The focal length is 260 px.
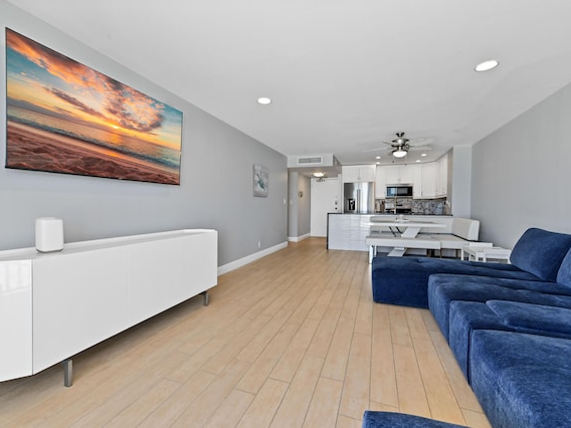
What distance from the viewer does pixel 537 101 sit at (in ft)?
10.3

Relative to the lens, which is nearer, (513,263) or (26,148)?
(26,148)

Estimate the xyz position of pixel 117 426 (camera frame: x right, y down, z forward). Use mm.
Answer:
(-846, 1068, 1287)

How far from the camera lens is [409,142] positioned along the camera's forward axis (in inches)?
200

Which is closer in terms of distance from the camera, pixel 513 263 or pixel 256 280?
pixel 513 263

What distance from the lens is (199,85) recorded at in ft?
9.21

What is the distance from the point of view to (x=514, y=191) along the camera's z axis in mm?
3713

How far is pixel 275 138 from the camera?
4906mm

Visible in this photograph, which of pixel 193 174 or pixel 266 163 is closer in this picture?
pixel 193 174

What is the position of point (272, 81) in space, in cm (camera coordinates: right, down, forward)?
(-13, -139, 270)

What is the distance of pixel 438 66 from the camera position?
2389mm

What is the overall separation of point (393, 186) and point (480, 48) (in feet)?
19.2

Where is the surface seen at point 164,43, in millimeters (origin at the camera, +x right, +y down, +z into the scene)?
(-993, -1396, 2099)

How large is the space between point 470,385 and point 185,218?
10.1ft

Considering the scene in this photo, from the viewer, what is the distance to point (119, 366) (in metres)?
1.78

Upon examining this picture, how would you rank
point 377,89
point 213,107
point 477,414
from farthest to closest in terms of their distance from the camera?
point 213,107
point 377,89
point 477,414

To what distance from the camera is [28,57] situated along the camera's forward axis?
1.72 meters

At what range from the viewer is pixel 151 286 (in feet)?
6.98

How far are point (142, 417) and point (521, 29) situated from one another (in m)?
3.51

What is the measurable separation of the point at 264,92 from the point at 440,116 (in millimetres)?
2554

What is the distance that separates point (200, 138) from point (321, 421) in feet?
10.8

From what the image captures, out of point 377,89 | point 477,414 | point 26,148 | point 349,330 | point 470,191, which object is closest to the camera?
point 477,414

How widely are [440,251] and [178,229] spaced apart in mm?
5394
